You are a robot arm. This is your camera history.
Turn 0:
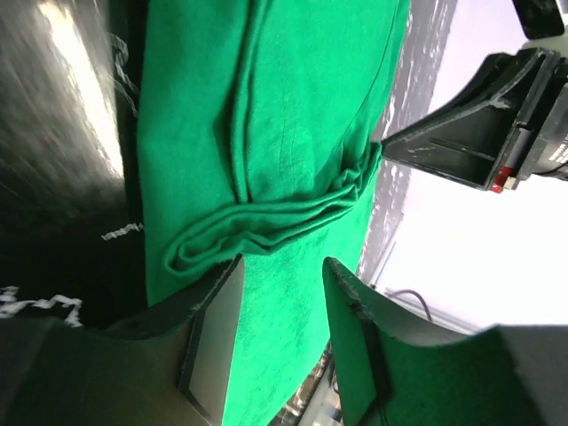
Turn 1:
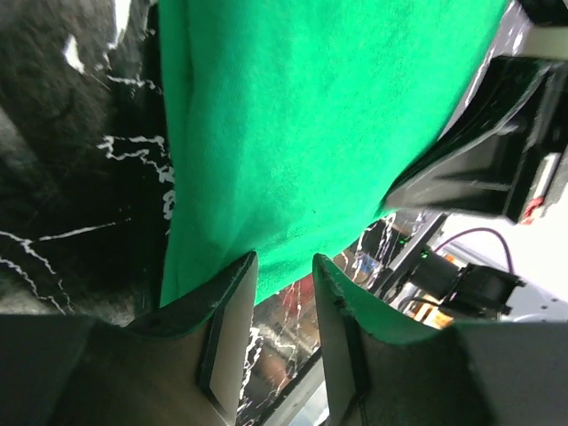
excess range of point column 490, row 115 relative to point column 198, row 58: 13.2 cm
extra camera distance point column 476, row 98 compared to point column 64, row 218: 15.5 cm
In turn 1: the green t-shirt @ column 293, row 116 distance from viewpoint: 12.6 cm
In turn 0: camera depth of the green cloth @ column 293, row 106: 13.6 cm
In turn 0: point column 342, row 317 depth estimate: 9.8 cm
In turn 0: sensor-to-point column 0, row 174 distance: 6.6 cm
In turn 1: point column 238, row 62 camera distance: 9.2 cm
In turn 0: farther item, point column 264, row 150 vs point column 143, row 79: Point column 264, row 150
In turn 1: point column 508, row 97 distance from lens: 21.1 cm
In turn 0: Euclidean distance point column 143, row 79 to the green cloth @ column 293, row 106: 6.5 cm
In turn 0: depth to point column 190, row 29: 8.8 cm
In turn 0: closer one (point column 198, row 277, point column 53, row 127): Point column 53, row 127
